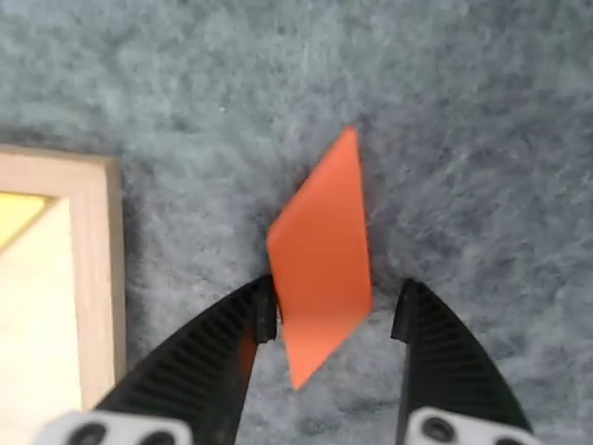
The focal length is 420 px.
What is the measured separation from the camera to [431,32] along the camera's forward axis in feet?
0.334

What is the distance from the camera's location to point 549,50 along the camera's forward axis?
103 mm

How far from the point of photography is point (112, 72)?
106 mm

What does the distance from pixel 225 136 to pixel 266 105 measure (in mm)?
14

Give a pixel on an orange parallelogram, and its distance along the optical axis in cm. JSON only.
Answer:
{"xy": [321, 260], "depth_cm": 11.7}

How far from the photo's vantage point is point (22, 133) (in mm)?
111

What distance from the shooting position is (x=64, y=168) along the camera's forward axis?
105 mm

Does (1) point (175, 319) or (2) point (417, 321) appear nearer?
(2) point (417, 321)

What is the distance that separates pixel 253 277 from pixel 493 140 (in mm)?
76

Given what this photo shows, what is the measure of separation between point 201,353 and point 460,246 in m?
0.077

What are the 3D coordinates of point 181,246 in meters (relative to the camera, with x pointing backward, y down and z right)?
(-0.122, 0.008, -0.032)

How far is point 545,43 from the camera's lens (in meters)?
0.102

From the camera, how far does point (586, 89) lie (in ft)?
0.348

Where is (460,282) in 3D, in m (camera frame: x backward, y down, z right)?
(-0.126, 0.019, 0.050)

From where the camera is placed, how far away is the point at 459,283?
126mm

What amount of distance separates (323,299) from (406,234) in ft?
0.100

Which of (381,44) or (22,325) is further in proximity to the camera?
(22,325)
